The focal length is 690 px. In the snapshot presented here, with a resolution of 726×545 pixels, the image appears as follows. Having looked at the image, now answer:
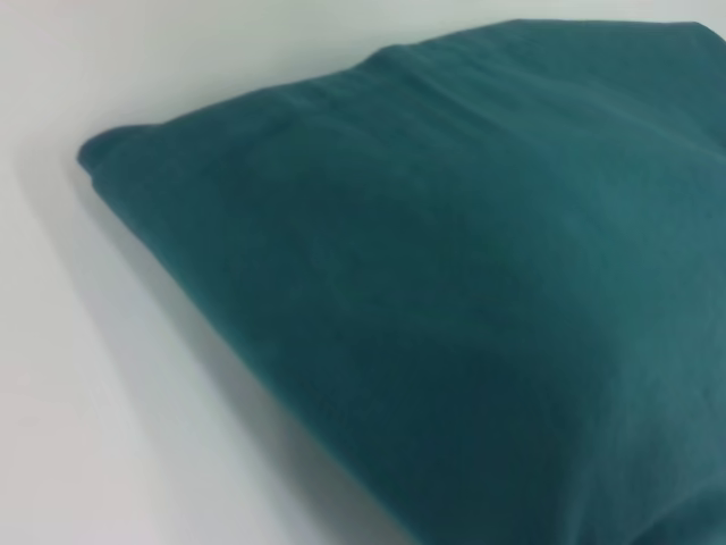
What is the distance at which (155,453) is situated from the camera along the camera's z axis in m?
0.188

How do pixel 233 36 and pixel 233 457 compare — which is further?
pixel 233 36

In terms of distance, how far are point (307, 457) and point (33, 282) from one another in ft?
0.301

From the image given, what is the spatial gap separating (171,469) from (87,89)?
121 mm

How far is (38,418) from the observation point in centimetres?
18.0

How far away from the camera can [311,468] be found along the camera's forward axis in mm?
205

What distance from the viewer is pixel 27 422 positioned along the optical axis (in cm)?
17.8

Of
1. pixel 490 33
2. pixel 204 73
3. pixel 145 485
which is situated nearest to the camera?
pixel 145 485

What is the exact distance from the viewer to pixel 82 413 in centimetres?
18.5

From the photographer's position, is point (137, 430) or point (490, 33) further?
point (490, 33)

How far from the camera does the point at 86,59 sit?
224mm

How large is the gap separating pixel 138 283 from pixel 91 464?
53mm

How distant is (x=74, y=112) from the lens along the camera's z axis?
0.706 ft

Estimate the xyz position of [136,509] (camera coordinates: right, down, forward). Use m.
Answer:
(-0.057, 0.061, 0.181)

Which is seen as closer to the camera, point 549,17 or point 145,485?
point 145,485

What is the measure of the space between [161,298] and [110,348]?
0.068ft

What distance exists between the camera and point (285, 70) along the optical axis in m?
0.257

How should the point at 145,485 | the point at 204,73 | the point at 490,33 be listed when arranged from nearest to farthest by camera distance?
1. the point at 145,485
2. the point at 204,73
3. the point at 490,33

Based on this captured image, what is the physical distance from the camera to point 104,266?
0.202 m

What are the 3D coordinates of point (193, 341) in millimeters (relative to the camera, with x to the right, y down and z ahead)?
(-48, 19, 204)

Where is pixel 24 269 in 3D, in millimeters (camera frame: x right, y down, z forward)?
(-91, -2, 192)

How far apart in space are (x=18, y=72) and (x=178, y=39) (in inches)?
2.15

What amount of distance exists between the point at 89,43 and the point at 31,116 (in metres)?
0.034
